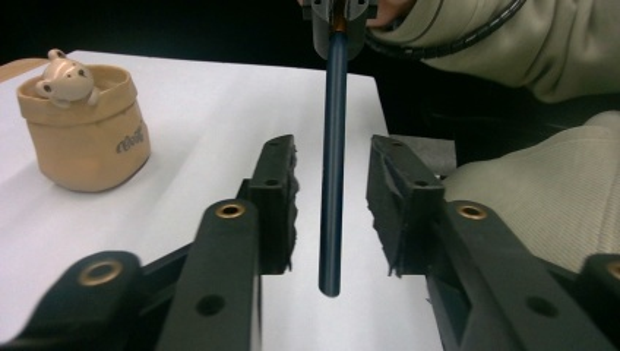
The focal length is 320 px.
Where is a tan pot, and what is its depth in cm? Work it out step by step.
Position in the image: (88, 138)
Edges: (62, 53), (108, 188)
Size in pixels = sqrt((108 - 62)^2 + (188 - 53)^2) = 143 px
Real size: about 10.4 cm
Distance from the camera = focal length * real size / size in pixels = 320 * 10.4 / 143 = 23.3 cm
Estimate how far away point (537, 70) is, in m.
0.333
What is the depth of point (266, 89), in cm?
45.2
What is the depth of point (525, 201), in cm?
22.7
